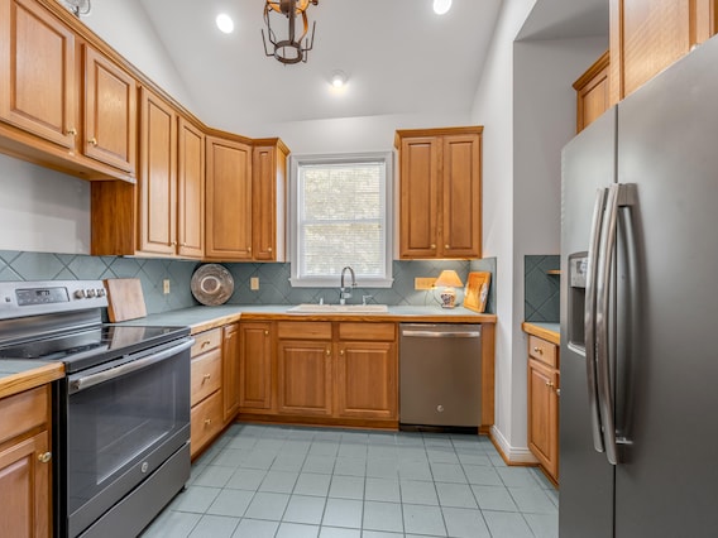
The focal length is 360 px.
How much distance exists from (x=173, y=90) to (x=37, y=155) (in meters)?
1.74

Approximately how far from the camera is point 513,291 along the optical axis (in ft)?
7.74

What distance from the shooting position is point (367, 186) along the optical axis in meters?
3.51

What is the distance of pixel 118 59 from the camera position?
6.31 ft

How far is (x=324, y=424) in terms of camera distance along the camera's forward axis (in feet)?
9.25

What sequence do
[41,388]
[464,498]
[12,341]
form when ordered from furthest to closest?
[464,498] > [12,341] > [41,388]

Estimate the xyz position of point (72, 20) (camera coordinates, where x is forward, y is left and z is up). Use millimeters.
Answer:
(1637, 1359, 1177)

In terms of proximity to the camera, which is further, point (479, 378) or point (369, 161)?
point (369, 161)

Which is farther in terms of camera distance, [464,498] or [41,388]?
[464,498]

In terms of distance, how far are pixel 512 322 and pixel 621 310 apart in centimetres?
149

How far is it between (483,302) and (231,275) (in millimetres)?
2313

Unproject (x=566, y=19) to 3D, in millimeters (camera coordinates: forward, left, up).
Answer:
(2154, -1207, 1457)

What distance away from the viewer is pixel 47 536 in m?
1.13

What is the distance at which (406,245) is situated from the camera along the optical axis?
3.04 m

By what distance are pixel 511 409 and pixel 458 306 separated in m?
1.07

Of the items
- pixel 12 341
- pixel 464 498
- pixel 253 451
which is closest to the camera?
pixel 12 341

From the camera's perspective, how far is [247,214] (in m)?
3.11

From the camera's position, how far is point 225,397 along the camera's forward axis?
2.58 meters

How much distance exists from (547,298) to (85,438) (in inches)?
97.7

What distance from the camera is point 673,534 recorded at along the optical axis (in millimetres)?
795

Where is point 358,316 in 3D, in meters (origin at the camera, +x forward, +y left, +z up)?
(2.74, 0.01, -0.36)

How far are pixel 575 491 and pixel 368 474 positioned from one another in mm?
1287

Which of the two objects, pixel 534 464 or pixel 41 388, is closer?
pixel 41 388
